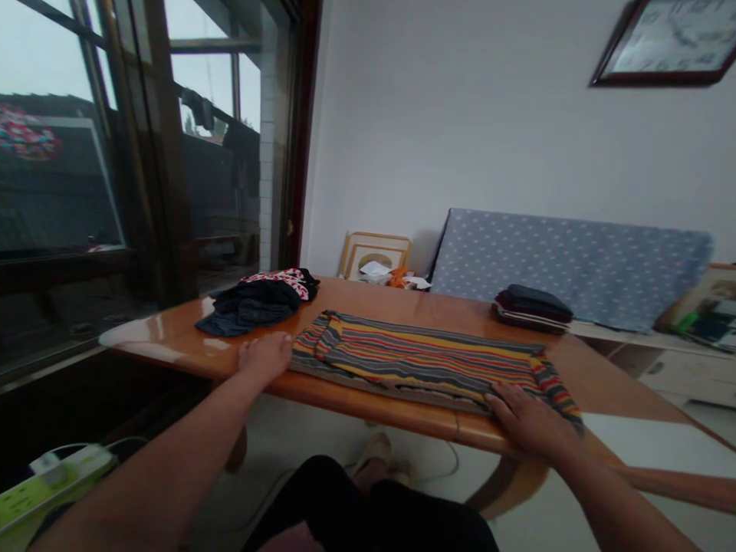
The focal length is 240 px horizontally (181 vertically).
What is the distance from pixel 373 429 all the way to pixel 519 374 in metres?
0.700

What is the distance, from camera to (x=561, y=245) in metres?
1.500

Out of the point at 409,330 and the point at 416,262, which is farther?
the point at 416,262

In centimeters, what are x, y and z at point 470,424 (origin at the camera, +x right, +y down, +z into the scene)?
(16.1, 31.1, 38.9)

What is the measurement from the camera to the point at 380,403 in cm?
39.9

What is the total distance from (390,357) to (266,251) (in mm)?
1535

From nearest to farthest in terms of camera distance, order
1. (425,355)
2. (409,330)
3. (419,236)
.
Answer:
(425,355)
(409,330)
(419,236)

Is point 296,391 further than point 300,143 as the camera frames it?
No

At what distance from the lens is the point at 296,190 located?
5.007ft

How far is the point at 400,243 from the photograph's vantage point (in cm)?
179.9

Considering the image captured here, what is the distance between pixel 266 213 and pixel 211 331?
1360 millimetres

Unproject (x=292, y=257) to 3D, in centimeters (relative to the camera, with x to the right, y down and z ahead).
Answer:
(-55.5, -18.2, 174.5)

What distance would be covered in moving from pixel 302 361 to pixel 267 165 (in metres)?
1.600

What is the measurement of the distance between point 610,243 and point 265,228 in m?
2.064

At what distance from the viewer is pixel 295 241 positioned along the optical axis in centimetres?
170.4

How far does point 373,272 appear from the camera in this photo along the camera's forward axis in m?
1.710

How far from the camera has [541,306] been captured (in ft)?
2.605

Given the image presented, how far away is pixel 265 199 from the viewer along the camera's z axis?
62.79 inches

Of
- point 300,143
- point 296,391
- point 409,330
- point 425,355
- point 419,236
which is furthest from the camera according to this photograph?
point 419,236

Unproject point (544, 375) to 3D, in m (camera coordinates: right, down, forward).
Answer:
(0.377, 0.283, 0.549)

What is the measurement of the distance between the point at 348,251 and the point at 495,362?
4.836 ft

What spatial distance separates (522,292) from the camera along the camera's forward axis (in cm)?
85.6

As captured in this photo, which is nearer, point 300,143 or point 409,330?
point 409,330
